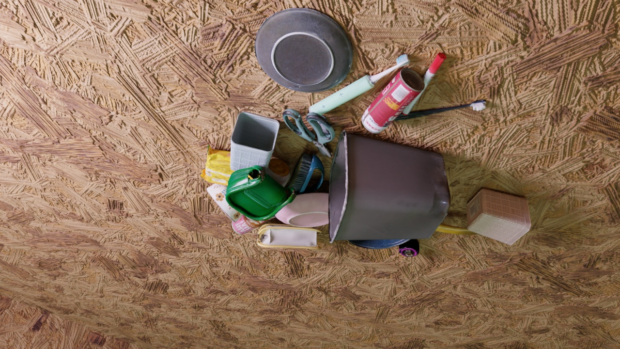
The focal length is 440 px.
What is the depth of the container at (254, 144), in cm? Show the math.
Endpoints: (245, 111), (245, 168)
Actual size ≈ 12.2 cm
Apparent size = 168 − 111 = 57 px
Distance from the camera = focal length × actual size ÷ apparent size = 440 × 12.2 ÷ 57 = 94.2 cm
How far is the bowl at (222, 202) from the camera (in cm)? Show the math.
Endpoints: (211, 184), (237, 220)
Actual size ≈ 11.1 cm
Apparent size = √((237 − 211)² + (220 − 184)²) = 44 px
Distance from the camera = focal length × actual size ÷ apparent size = 440 × 11.1 ÷ 44 = 111.0 cm
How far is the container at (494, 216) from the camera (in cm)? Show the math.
Endpoints: (467, 217), (530, 217)
Actual size ≈ 14.7 cm
Apparent size = 530 − 467 = 63 px
Distance from the camera = focal length × actual size ÷ apparent size = 440 × 14.7 ÷ 63 = 102.7 cm
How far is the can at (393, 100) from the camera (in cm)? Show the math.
Endpoints: (418, 73), (366, 129)
Actual size ≈ 14.1 cm
Apparent size = √((418 − 366)² + (129 − 73)²) = 76 px
Distance from the camera = focal length × actual size ÷ apparent size = 440 × 14.1 ÷ 76 = 81.6 cm
